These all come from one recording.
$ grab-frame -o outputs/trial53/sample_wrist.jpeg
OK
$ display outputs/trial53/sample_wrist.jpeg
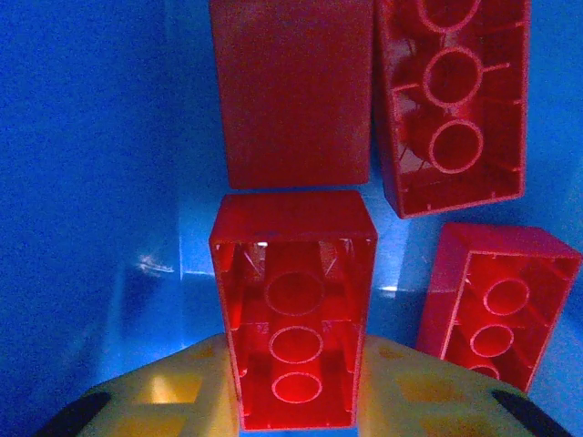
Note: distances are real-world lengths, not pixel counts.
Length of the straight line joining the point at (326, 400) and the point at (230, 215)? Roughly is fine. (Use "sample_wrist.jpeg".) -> 5 cm
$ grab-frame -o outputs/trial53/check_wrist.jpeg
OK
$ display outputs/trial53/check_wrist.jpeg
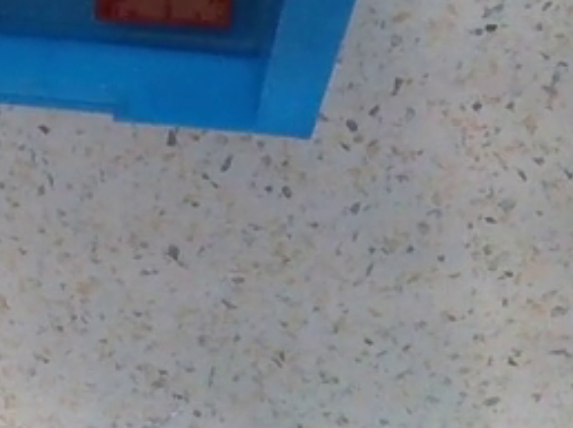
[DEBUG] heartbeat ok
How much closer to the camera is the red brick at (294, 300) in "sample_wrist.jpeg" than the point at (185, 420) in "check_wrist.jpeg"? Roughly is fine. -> 17 cm
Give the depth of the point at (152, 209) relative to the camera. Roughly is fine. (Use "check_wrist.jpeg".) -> 24 cm
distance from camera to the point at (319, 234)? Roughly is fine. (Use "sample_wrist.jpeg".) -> 7 cm
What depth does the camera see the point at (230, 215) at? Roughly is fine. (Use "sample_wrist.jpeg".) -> 8 cm
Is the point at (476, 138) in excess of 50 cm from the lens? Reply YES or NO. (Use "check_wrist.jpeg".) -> NO
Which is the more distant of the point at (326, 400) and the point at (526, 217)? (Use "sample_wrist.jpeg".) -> The point at (526, 217)
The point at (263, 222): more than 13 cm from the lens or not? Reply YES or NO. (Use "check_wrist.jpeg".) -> YES
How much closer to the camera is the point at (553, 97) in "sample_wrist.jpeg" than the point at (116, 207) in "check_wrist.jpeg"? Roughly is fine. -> 13 cm
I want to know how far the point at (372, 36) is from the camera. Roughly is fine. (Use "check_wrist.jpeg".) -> 23 cm
